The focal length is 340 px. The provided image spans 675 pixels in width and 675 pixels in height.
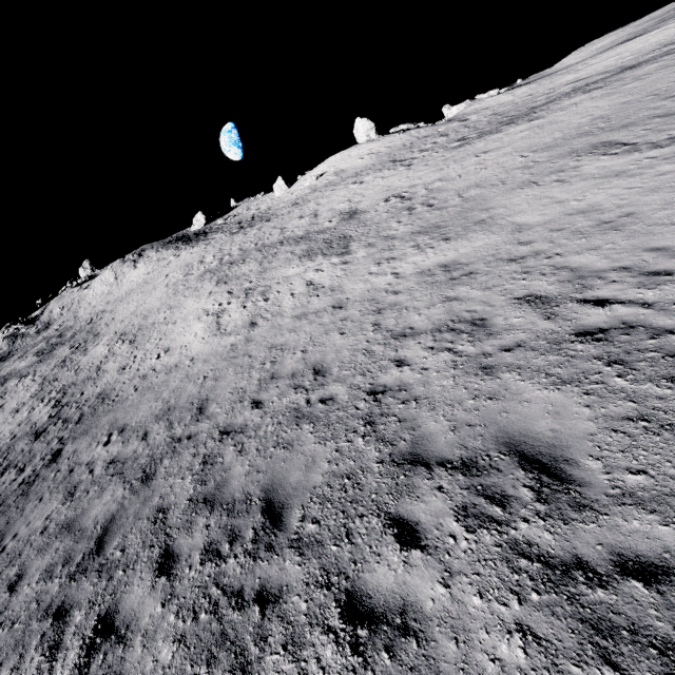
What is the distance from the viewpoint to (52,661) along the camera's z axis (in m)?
4.90

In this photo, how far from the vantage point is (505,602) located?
330 centimetres

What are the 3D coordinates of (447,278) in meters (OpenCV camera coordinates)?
(3.43, -1.82, 10.51)

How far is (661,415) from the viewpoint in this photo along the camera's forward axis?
13.9ft

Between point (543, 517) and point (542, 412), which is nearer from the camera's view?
point (543, 517)

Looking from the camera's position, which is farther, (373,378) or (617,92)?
(617,92)

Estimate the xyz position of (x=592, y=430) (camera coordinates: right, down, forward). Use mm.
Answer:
(3355, 1229, 4445)

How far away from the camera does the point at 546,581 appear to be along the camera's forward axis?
3.30 meters

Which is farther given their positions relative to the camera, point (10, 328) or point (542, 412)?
point (10, 328)

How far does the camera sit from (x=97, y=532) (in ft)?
23.7

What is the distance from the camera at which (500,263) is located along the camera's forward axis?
9.81 m

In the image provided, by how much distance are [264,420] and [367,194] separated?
22.2m

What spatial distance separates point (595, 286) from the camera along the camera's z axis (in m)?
7.08

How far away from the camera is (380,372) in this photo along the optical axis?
7.94 metres

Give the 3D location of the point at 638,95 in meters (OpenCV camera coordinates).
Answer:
(14.30, -11.50, 16.03)

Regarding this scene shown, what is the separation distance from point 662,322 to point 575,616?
4916 mm

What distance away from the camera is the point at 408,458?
539 cm

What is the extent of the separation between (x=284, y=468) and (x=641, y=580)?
5088 mm

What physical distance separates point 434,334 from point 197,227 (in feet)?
187

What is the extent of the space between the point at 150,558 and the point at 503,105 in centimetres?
4279

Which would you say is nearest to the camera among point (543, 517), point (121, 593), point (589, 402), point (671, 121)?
point (543, 517)

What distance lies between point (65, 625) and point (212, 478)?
293 cm

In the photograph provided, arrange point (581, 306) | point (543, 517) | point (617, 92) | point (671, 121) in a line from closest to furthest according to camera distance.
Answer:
point (543, 517)
point (581, 306)
point (671, 121)
point (617, 92)
